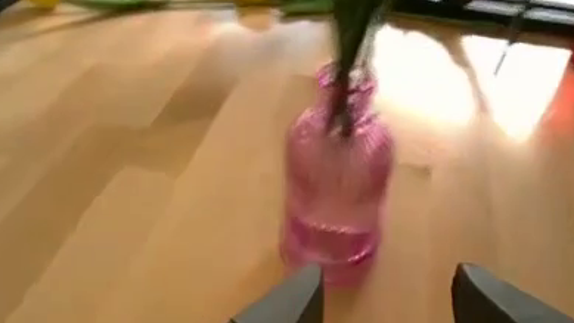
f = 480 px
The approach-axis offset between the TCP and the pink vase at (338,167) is 145mm.
